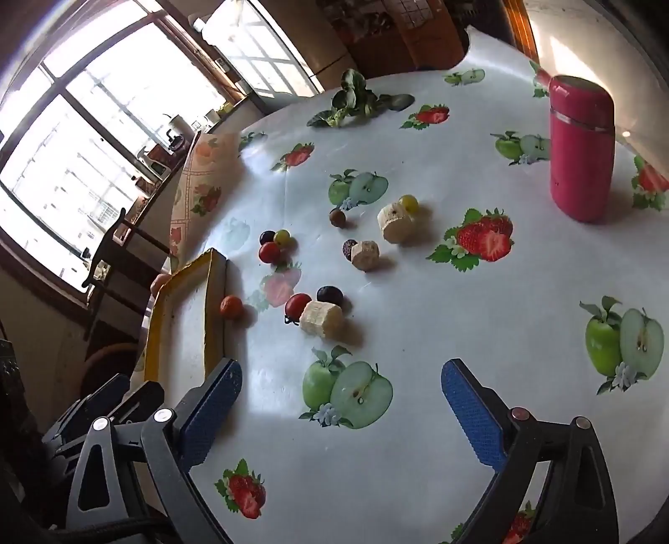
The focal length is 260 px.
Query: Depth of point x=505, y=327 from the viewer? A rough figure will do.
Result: About 176 millimeters.
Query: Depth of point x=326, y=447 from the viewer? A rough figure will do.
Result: About 199 millimeters.
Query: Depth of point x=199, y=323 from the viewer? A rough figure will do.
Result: About 399 millimeters.
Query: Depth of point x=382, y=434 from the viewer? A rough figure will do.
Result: About 184 millimeters.
